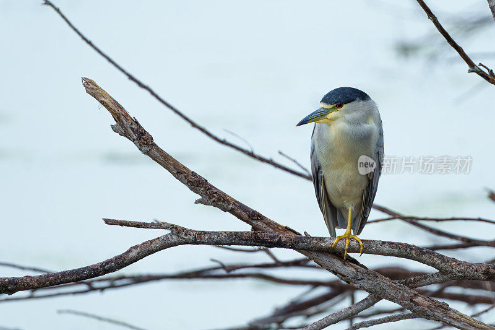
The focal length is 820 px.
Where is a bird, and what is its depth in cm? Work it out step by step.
Pixel: (346, 160)
Edge pixels: (344, 260), (346, 86)
Size in pixels = sqrt((346 - 344)**2 + (260 - 86)**2) = 174 px
Actual size ~ 44.0 cm
Depth = focal length * actual size / size in pixels = 820 * 44.0 / 174 = 207.4 cm
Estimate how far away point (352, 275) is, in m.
1.673
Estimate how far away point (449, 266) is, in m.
1.667
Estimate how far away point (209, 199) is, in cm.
162.5
